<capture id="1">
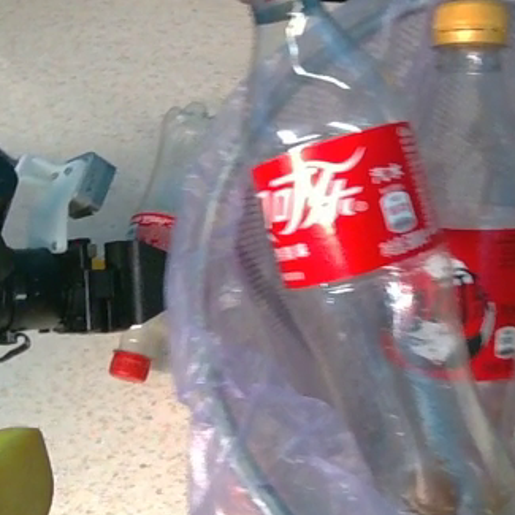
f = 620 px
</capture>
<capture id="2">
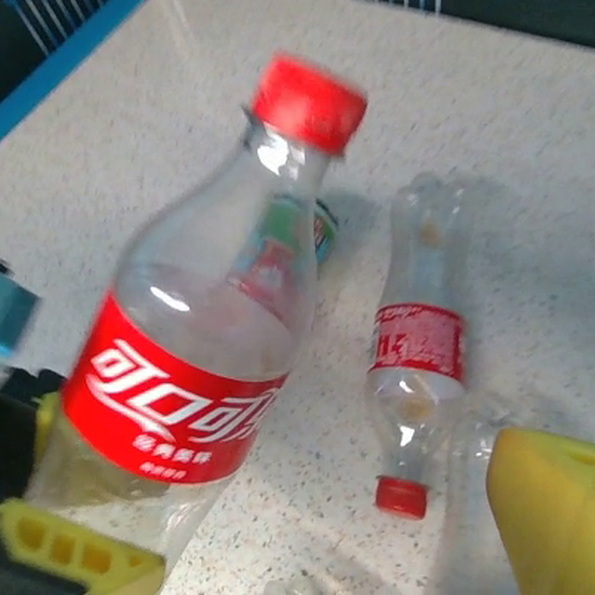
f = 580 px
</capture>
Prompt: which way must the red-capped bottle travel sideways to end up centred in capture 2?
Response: right

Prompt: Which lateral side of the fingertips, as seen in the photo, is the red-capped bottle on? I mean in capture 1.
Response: right

